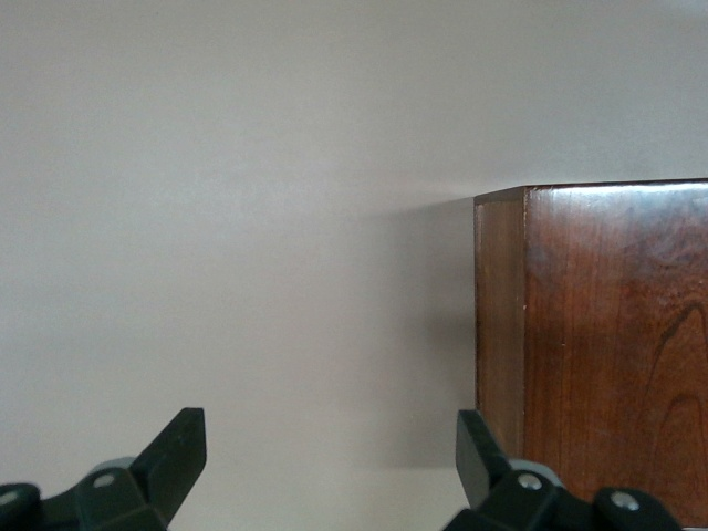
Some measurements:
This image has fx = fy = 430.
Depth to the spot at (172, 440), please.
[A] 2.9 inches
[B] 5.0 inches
B
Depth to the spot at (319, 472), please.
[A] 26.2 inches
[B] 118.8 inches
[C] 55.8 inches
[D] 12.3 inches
A
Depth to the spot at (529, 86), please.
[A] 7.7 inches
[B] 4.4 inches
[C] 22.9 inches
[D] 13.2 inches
C
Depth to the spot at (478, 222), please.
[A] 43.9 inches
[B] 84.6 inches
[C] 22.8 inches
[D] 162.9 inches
C
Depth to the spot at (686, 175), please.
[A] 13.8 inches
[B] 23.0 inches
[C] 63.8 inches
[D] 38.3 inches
B
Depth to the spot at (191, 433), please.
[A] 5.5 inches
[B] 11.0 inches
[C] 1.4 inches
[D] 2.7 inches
A
